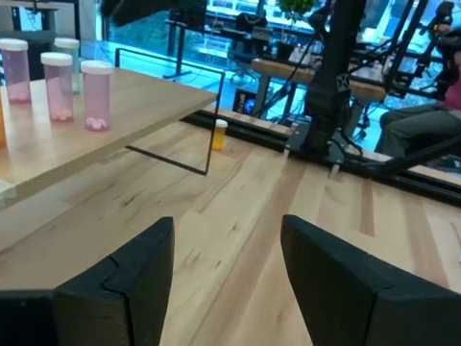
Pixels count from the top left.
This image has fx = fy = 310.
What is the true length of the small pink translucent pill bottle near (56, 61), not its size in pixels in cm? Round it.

6 centimetres

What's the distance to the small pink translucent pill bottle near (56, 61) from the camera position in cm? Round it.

28 centimetres

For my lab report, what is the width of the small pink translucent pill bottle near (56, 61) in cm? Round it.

2 centimetres

